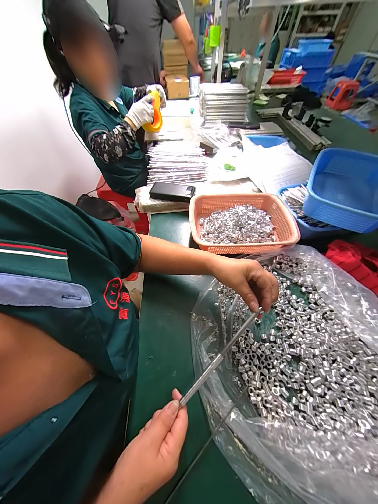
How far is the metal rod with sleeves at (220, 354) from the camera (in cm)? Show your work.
Endpoints: (261, 309), (179, 406)
Actual span ≈ 21.5 cm
Apparent span = sqrt((261 - 179)^2 + (406 - 309)^2) = 127 px
Focal length ≈ 160 px
Distance = focal length * actual span / apparent span = 160 * 21.5 / 127 = 27.1 cm
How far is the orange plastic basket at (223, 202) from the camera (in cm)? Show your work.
Endpoints: (189, 226), (296, 222)
Actual span ≈ 32.7 cm
Apparent span = sqrt((296 - 189)^2 + (226 - 222)^2) = 107 px
Distance = focal length * actual span / apparent span = 160 * 32.7 / 107 = 48.9 cm
